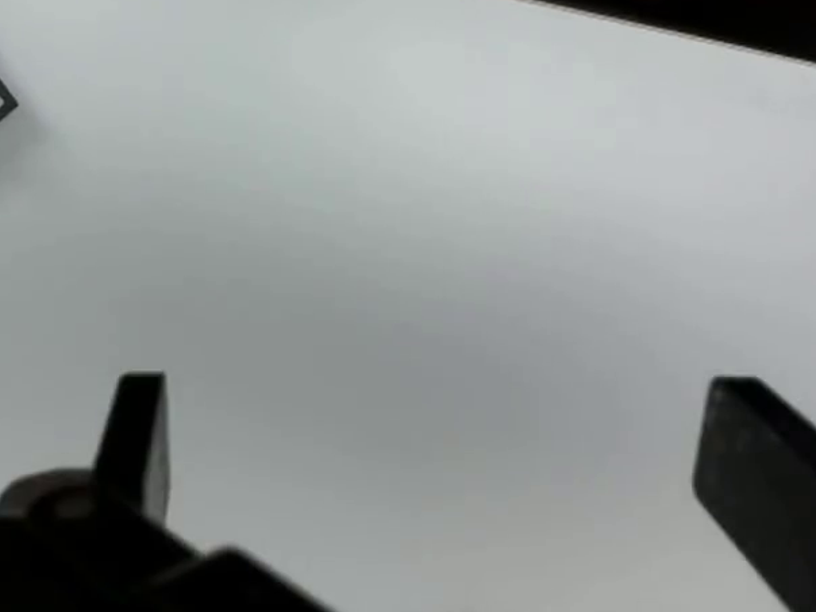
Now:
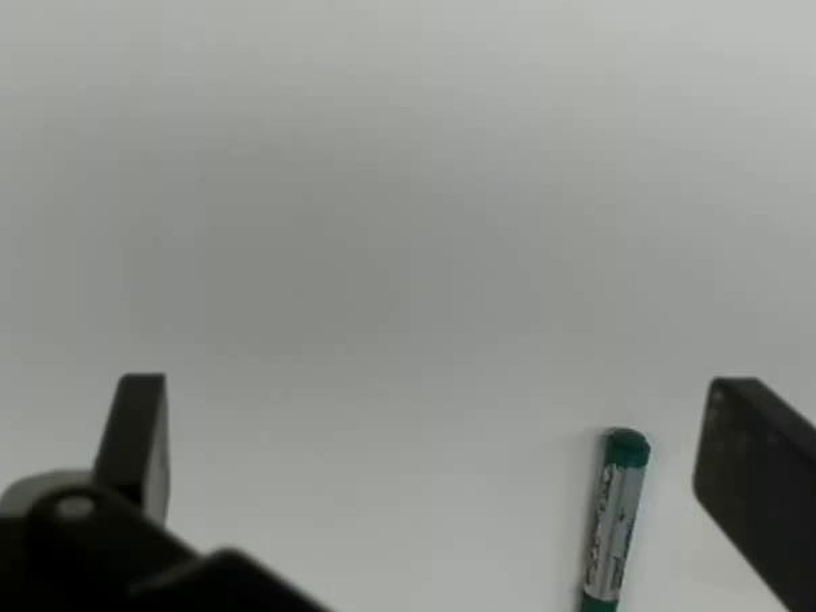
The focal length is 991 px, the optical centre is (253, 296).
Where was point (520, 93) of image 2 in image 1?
[437, 360]
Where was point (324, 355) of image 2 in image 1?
[266, 510]
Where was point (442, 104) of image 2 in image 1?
[383, 354]
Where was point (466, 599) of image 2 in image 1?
out of view
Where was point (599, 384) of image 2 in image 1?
[459, 582]
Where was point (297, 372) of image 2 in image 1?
[244, 517]
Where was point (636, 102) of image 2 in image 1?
[516, 385]
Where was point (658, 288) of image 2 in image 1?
[513, 521]
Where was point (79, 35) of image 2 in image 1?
[150, 249]
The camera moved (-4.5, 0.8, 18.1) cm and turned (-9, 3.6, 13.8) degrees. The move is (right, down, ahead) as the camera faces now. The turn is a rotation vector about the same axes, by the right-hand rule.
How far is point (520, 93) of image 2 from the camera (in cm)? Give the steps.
Same point in image 1: (437, 360)
Lens distortion: small
Corrected for the turn = (437, 360) rotated by (9, -3.6, -13.8) degrees = (366, 167)
Parallax in x = 366 - 520 = -154 px
Pixels from centre = 366 - 253 = 113 px
Depth = (focal length * move right - pixels from centre * move ahead) / parallax = (991 * (-4.5) - 113 * 18.1) / (-154) = (-4459.5 - 2045.3) / (-154) = -6504.8 / (-154) = 42.2 cm
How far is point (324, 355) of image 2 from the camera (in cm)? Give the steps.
Same point in image 1: (266, 510)
Lens distortion: small
Corrected for the turn = (266, 510) rotated by (9, -3.6, -13.8) degrees = (236, 351)
Parallax in x = 236 - 324 = -88 px
Pixels from centre = 236 - 253 = -17 px
Depth = (focal length * move right - pixels from centre * move ahead) / parallax = (991 * (-4.5) - (-17) * 18.1) / (-88) = (-4459.5 - (-307.7)) / (-88) = -4151.8 / (-88) = 47.2 cm
